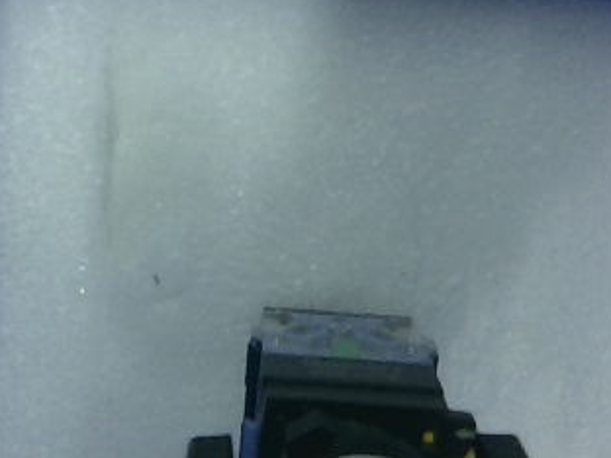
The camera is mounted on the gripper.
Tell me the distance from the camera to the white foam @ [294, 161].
Roughly 211 mm.
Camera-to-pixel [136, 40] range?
The depth is 201 mm.
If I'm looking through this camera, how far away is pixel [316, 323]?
Looks like 204 mm.
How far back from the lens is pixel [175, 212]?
Roughly 212 mm from the viewpoint.
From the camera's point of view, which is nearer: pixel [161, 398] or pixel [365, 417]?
Pixel [365, 417].
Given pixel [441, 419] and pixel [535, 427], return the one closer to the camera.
Pixel [441, 419].
